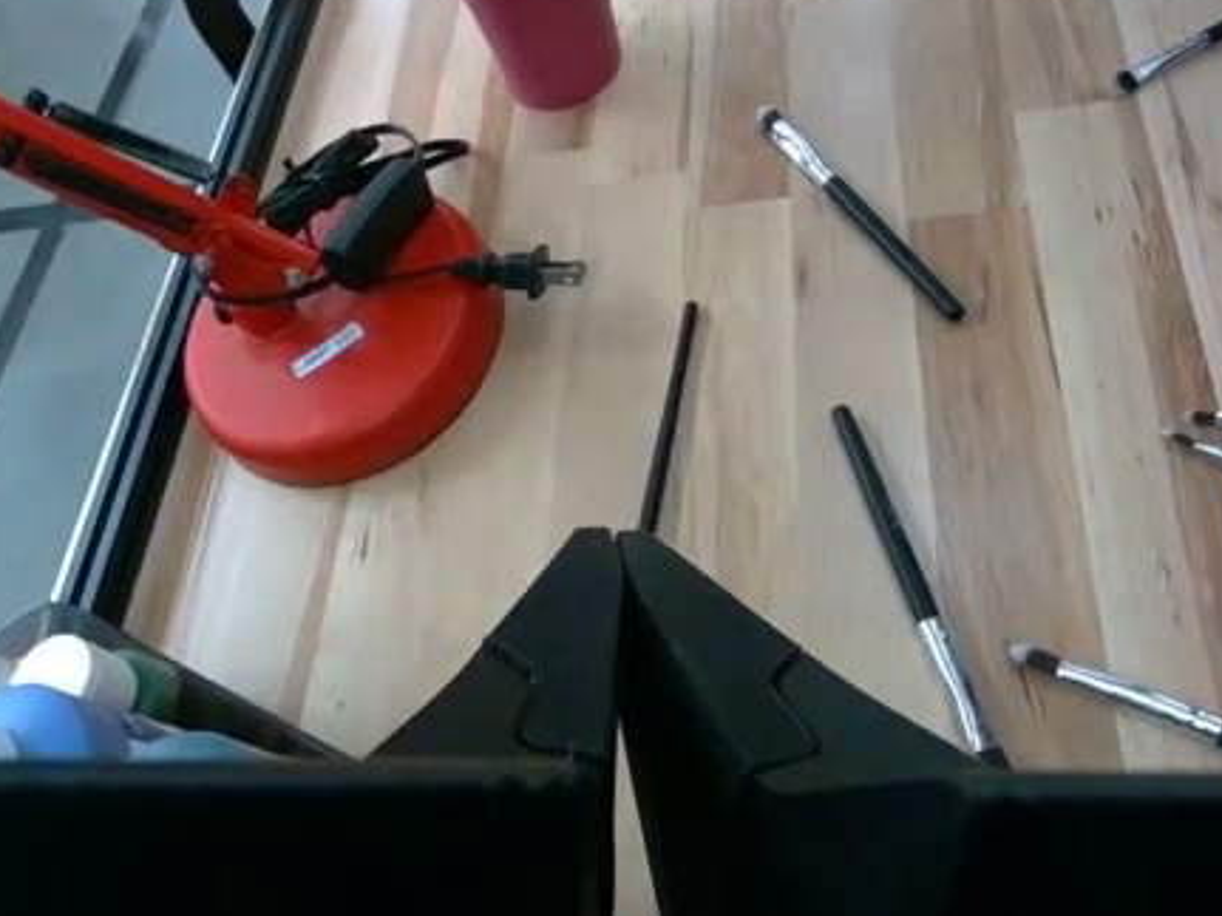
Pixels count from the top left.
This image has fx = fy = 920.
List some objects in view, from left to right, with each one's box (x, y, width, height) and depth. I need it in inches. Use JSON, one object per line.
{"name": "paint bottle", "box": [11, 635, 168, 85], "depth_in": 10.0}
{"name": "black makeup brush", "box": [638, 301, 62, 232], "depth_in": 13.1}
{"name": "black makeup brush", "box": [757, 108, 210, 215], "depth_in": 15.6}
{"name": "black makeup brush", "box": [831, 406, 178, 363], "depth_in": 11.5}

